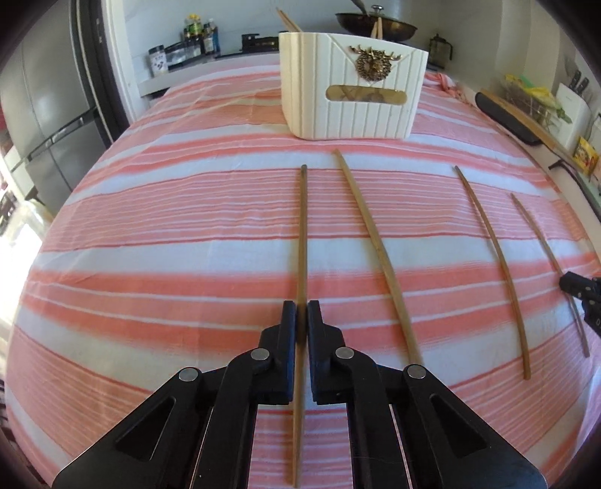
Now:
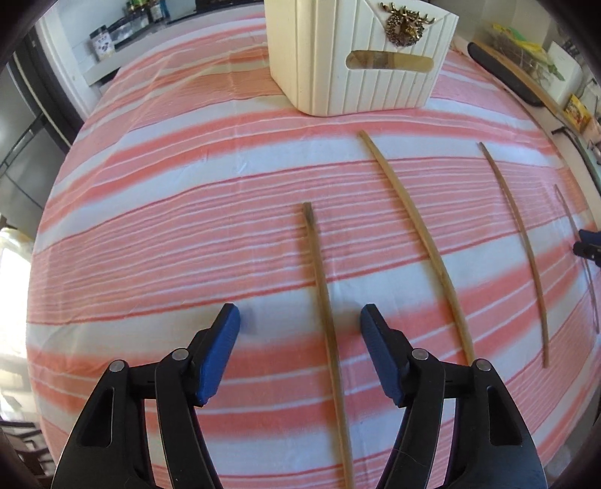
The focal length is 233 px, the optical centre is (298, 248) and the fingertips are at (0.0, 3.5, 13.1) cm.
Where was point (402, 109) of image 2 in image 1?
[382, 139]
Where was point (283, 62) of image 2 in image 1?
[286, 97]
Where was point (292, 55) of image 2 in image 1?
[290, 90]
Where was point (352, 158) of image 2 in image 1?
[322, 167]
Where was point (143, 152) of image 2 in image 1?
[172, 149]
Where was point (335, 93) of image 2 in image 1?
[318, 120]
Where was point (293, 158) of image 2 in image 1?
[275, 162]
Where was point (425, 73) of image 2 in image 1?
[400, 106]
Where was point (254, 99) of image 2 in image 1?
[262, 125]
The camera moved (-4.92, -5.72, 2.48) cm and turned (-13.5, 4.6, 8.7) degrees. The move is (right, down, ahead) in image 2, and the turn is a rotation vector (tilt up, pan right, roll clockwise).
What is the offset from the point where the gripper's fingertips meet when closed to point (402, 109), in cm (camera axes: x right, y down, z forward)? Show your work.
In image 1: (382, 139)
Lens distortion: too large to triangulate
Estimated depth ~ 18.8 cm
Right of the camera ~ 10.5 cm
Down from the camera ~ -14.1 cm
From the fingertips = (right, down, depth) - fingertips = (10.5, -14.1, 18.8) - (0.0, 3.5, 13.1) = (10.5, -17.6, 5.7) cm
Between the fingers? no
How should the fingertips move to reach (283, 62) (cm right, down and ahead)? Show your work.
In image 1: (286, 97)
Lens distortion: too large to triangulate
Estimated depth ~ 16.1 cm
Right of the camera ~ -1.4 cm
Down from the camera ~ -17.0 cm
From the fingertips = (right, down, depth) - fingertips = (-1.4, -17.0, 16.1) - (0.0, 3.5, 13.1) = (-1.4, -20.5, 3.0) cm
Between the fingers? no
